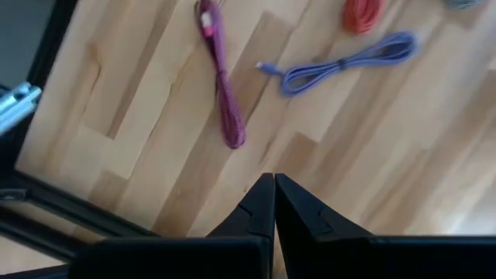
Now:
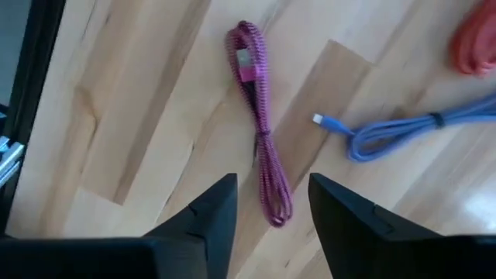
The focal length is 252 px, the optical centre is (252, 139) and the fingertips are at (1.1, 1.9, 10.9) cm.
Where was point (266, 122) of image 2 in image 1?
[222, 63]
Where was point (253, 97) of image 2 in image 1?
[213, 48]
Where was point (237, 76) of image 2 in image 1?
[202, 33]
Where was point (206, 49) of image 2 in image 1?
[181, 17]
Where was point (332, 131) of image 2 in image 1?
[270, 75]
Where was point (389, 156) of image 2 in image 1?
[313, 92]
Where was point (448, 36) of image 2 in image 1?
[342, 7]
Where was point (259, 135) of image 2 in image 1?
[218, 75]
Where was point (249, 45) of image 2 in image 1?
[210, 9]
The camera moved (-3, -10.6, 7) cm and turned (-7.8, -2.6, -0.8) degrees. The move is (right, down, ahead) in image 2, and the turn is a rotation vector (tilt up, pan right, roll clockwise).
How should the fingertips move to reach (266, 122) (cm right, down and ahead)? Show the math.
Same point in image 1: (222, 63)
Lens distortion: small
Corrected for the turn = (222, 63) rotated by (7.8, 2.6, 0.8) degrees = (234, 24)
Parallax in y = 24 - 122 = -98 px
Pixels from centre = 24 - 139 = -115 px
Depth = (focal length * move down - pixels from centre * move ahead) / parallax = (252 * (-10.6) - (-115) * 7) / (-98) = (-2671.2 - (-805)) / (-98) = -1866.2 / (-98) = 19.0 cm
Right of the camera = (x - centre x) * depth / focal length = (266 - 252) * 19.0 / 252 = 1.1 cm
Down from the camera = (y - centre y) * depth / focal length = (122 - 139) * 19.0 / 252 = -1.3 cm
Offset = (right, down, depth) - fingertips = (1.1, -1.3, 19.0) - (1.1, 1.9, 10.9) = (0.0, -3.2, 8.1) cm
Would closing now pinch that exact spot? no
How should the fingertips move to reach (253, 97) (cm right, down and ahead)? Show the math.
Same point in image 1: (213, 48)
Lens distortion: small
Corrected for the turn = (213, 48) rotated by (7.8, 2.6, 0.8) degrees = (224, 7)
Parallax in y = 7 - 97 = -90 px
Pixels from centre = 7 - 139 = -132 px
Depth = (focal length * move down - pixels from centre * move ahead) / parallax = (252 * (-10.6) - (-132) * 7) / (-90) = (-2671.2 - (-924)) / (-90) = -1747.2 / (-90) = 19.4 cm
Right of the camera = (x - centre x) * depth / focal length = (253 - 252) * 19.4 / 252 = 0.1 cm
Down from the camera = (y - centre y) * depth / focal length = (97 - 139) * 19.4 / 252 = -3.2 cm
Offset = (right, down, depth) - fingertips = (0.1, -3.2, 19.4) - (1.1, 1.9, 10.9) = (-1.0, -5.1, 8.5) cm
Would closing now pinch that exact spot? no
